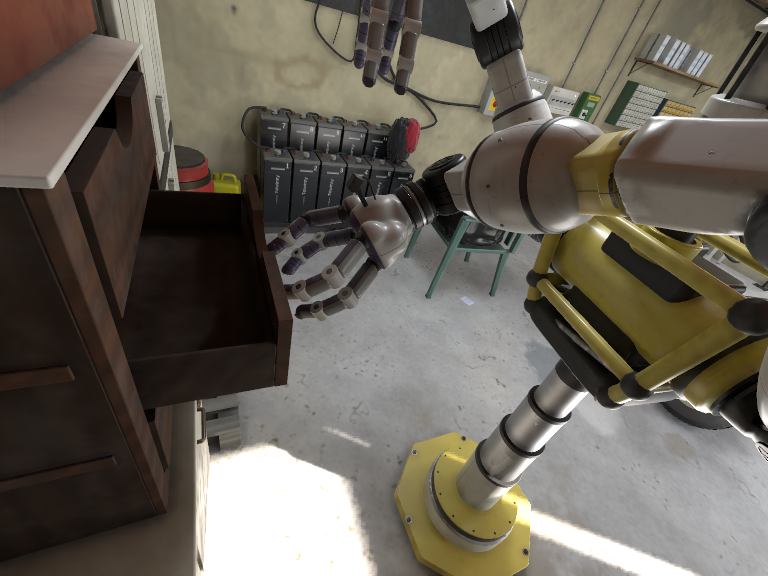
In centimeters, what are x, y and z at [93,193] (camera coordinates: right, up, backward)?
(-23.6, 7.7, -28.2)

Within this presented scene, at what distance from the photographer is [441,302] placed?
102.20 inches

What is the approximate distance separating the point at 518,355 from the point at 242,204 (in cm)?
210.4

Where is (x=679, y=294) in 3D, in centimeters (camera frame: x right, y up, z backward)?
(55.0, -1.2, -64.5)

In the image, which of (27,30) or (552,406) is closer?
(27,30)

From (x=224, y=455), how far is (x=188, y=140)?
7.213 ft

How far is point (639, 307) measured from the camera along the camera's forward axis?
0.695m

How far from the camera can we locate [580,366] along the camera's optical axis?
0.792 m

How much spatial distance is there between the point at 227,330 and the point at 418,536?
1.227 metres

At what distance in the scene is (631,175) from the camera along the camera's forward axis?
1.069 ft

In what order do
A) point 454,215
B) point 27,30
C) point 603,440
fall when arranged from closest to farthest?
point 27,30 → point 603,440 → point 454,215

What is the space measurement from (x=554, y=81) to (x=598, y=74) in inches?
21.48

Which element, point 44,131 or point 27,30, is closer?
point 44,131

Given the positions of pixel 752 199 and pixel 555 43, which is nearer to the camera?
pixel 752 199

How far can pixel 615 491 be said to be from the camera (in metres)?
1.703

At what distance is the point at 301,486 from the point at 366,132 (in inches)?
96.38

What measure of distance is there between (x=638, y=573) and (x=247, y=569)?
155.3cm

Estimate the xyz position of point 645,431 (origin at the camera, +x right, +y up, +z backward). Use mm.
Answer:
(1548, -850, -2053)

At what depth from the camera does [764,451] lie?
0.553 metres

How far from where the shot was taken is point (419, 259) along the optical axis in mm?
3014

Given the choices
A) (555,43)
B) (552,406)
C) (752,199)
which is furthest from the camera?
(555,43)

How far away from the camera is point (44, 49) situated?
0.346 m

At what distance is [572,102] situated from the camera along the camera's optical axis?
3452mm
